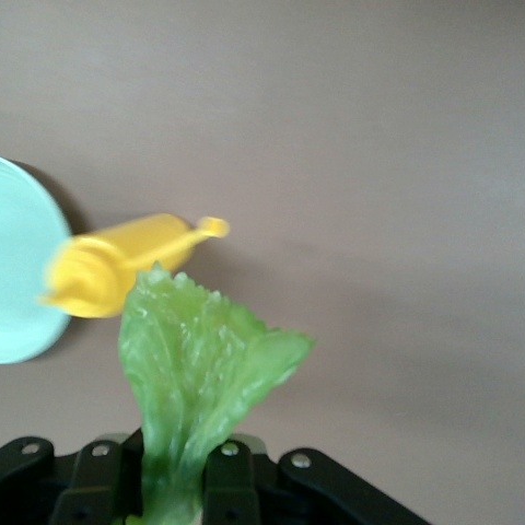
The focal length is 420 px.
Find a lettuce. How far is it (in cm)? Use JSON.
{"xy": [200, 360], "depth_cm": 12.4}
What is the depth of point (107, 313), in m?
0.229
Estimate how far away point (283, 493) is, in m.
0.105
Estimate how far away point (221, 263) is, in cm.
35.9
